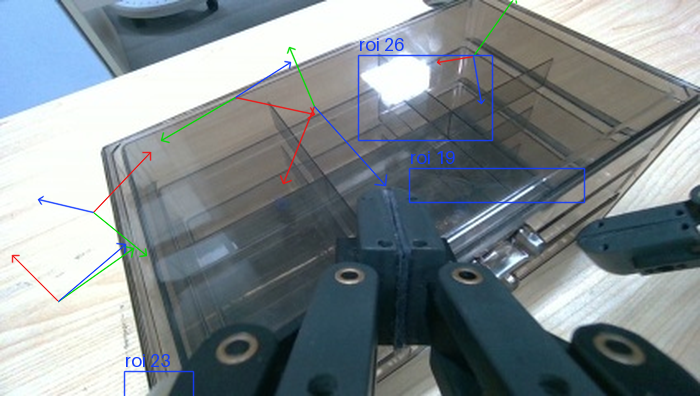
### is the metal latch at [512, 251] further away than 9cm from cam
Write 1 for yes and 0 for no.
1

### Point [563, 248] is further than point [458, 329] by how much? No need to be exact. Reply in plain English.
Relative to point [458, 329], point [563, 248] is further back by 16cm.

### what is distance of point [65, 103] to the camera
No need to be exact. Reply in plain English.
Looking through the camera, point [65, 103] is about 35cm away.

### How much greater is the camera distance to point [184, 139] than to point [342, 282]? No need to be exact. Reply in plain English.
From the viewpoint, point [184, 139] is farther than point [342, 282] by approximately 10cm.

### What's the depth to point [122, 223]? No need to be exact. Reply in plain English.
Along the camera's viewing axis, point [122, 223] is 13cm out.

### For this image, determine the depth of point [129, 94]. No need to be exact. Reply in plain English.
The camera depth at point [129, 94] is 35cm.

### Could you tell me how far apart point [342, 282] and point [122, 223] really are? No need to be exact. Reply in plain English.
Straight-line distance, point [342, 282] to point [122, 223]: 11cm.

